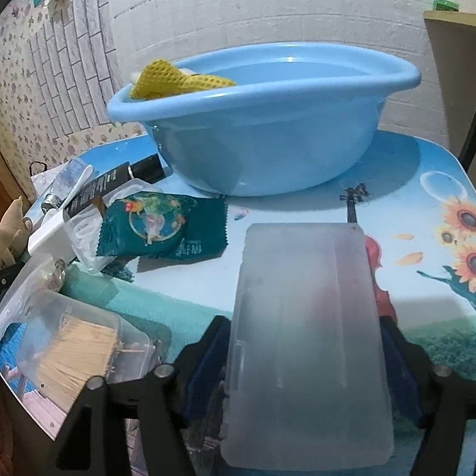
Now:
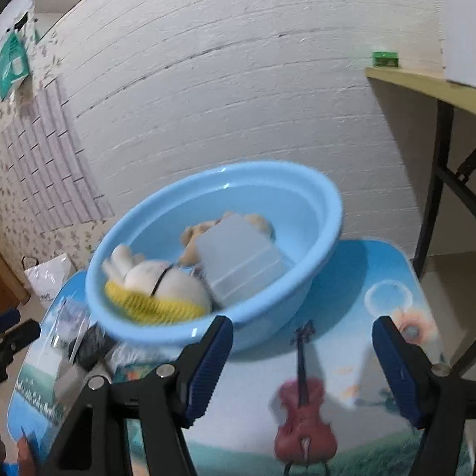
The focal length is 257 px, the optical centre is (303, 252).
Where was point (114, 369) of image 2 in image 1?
[110, 204]
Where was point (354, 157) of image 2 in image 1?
hidden
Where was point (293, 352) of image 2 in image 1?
[342, 209]
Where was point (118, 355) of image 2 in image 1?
[121, 194]
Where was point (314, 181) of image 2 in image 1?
[383, 57]
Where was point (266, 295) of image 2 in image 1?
[357, 79]
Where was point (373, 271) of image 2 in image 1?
[427, 162]
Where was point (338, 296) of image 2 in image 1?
[392, 171]
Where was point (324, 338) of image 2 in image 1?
[378, 202]
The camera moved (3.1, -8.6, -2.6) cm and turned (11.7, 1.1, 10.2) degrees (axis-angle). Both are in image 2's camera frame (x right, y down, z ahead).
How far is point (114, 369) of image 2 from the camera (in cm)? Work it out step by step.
Same point in image 1: (110, 204)
Lens distortion: too large to triangulate
Estimated depth ~ 16.8 cm
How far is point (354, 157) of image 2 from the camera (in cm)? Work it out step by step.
Same point in image 1: hidden, so can't triangulate
Estimated depth ~ 65.4 cm
